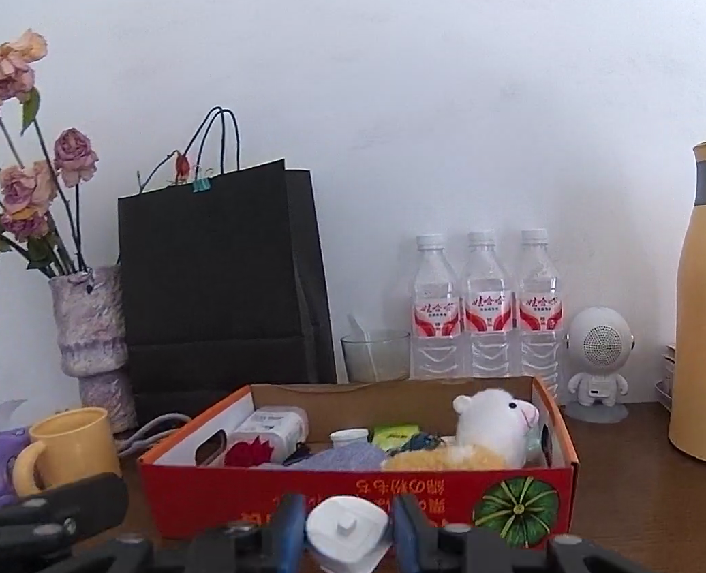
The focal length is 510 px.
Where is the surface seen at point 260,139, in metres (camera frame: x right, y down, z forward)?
(-0.127, -0.210, 0.685)

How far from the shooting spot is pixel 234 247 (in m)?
0.585

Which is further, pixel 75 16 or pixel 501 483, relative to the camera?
pixel 75 16

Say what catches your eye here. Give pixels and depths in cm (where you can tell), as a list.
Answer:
- plush sheep (490, 423): 35.6 cm
- box (358, 486)
- table (687, 563): 25.2 cm
- white plug (347, 539): 11.8 cm

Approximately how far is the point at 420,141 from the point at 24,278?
72.5 centimetres

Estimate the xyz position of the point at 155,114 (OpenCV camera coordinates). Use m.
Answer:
(-0.300, -0.278, 0.718)

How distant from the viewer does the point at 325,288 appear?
672 mm

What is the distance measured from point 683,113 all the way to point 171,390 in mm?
781

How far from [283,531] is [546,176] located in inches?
23.80

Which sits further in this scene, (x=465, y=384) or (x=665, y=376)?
(x=665, y=376)

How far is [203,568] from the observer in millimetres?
70

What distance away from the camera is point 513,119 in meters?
0.612

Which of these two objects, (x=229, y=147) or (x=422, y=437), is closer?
(x=422, y=437)

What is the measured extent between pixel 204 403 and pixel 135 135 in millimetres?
437

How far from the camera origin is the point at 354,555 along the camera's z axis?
114 millimetres

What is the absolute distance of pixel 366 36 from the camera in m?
0.643

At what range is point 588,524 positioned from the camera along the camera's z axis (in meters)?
0.328

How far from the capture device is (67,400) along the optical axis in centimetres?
80.1
